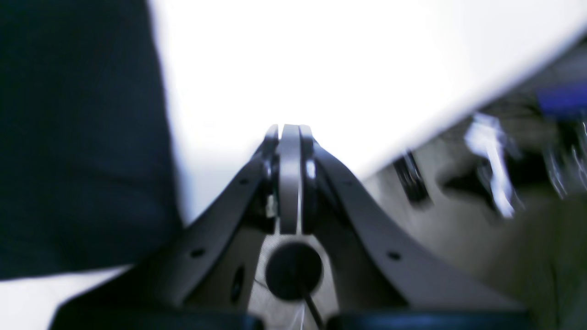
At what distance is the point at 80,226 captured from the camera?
5.85 inches

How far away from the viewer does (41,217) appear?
14.3 centimetres

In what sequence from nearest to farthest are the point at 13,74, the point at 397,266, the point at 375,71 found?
the point at 397,266 < the point at 13,74 < the point at 375,71

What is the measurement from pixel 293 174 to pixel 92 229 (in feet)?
0.456

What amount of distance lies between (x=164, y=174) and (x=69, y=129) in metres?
0.058

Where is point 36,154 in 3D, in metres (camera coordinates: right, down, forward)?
(-0.148, -0.006, 0.142)

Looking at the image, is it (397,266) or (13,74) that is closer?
(397,266)

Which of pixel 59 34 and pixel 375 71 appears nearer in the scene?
pixel 59 34

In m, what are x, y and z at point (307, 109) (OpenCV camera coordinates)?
(0.010, -0.041, 0.187)

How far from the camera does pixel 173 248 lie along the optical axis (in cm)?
5.9

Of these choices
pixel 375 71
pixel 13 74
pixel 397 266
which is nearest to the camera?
pixel 397 266

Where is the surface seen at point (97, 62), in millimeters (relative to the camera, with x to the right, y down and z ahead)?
(-118, -62, 149)

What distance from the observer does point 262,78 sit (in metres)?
0.178

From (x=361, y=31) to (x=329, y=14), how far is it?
0.029 metres

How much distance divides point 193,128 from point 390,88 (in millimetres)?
156

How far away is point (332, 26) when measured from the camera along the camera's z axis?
0.628 ft

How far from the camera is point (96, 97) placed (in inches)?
5.89

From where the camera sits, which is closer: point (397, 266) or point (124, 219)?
point (397, 266)

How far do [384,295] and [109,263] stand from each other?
169 mm

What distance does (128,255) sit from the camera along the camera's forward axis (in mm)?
155

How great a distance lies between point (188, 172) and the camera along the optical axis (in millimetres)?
165

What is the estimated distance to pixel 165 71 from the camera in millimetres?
161

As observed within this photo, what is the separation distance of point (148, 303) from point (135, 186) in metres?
0.134
